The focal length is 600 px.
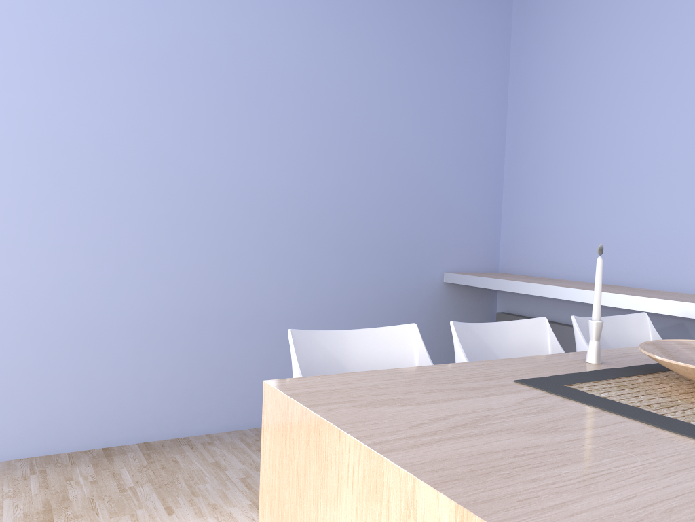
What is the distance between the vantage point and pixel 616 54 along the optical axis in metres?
3.26

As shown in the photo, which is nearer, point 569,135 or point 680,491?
point 680,491

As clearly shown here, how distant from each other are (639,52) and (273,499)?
2.95 metres

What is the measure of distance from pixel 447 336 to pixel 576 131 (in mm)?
1453

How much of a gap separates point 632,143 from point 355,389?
2517 mm

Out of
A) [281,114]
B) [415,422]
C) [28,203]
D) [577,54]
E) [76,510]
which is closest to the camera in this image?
[415,422]

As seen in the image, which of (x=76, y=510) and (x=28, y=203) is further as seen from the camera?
(x=28, y=203)

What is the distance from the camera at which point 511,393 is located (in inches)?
53.6

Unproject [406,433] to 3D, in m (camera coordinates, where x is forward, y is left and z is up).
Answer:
(1.06, -0.10, -0.30)

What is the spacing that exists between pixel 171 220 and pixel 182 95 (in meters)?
0.61

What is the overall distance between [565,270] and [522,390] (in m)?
2.33

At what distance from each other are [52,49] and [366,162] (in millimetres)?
1665

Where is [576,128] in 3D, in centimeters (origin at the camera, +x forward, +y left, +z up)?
(348, -132, 77)

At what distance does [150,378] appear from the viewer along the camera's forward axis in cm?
294

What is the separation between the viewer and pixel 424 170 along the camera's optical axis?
3.67 metres

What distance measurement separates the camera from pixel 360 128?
3.43m

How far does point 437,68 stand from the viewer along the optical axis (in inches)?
144

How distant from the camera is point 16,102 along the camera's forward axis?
259 centimetres

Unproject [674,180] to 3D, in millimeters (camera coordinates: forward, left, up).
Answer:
(2966, -1610, 396)

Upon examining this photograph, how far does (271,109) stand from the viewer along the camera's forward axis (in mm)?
3159

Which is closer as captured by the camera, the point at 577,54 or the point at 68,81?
the point at 68,81

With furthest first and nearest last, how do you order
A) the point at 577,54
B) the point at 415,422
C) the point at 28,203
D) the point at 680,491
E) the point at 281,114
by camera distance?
1. the point at 577,54
2. the point at 281,114
3. the point at 28,203
4. the point at 415,422
5. the point at 680,491

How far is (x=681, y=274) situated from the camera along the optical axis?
293cm
